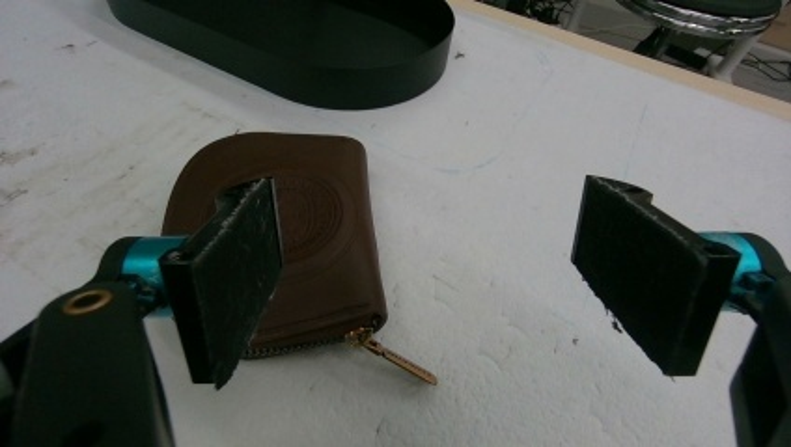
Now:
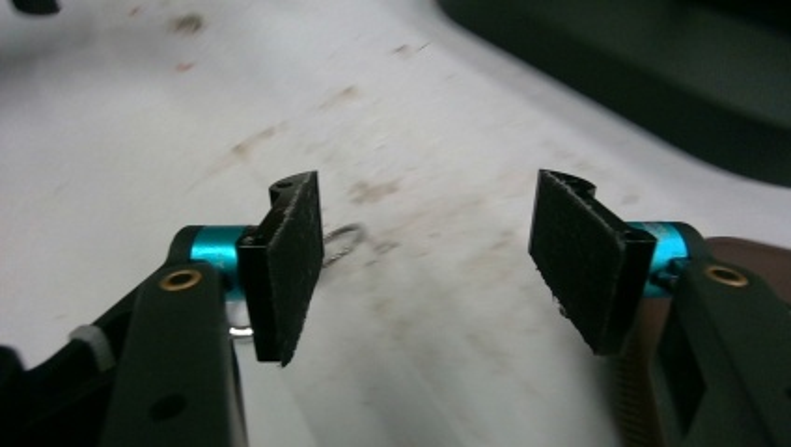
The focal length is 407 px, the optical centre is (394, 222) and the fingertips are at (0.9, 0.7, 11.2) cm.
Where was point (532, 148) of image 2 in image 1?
[170, 108]
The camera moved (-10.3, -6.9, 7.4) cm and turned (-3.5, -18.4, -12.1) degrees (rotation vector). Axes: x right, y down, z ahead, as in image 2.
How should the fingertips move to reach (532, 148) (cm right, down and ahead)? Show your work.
Same point in image 1: (170, 108)
Lens distortion: small
With the camera's turn undone = (170, 108) rotated by (3.5, 18.4, 12.1) degrees = (343, 66)
Shift in x = 343 - 532 = -189 px
Pixels from centre = 343 - 394 = -51 px
Depth = (focal length * move right - pixels from centre * move ahead) / shift = (407 * (-10.3) - (-51) * 7.4) / (-189) = (-4192.1 - (-377.4)) / (-189) = -3814.7 / (-189) = 20.2 cm
Right of the camera = (x - centre x) * depth / focal length = (532 - 394) * 20.2 / 407 = 6.8 cm
Down from the camera = (y - centre y) * depth / focal length = (148 - 222) * 20.2 / 407 = -3.7 cm
Offset = (right, down, depth) - fingertips = (6.8, -3.7, 20.2) - (0.9, 0.7, 11.2) = (5.9, -4.4, 9.0) cm
Between the fingers? no
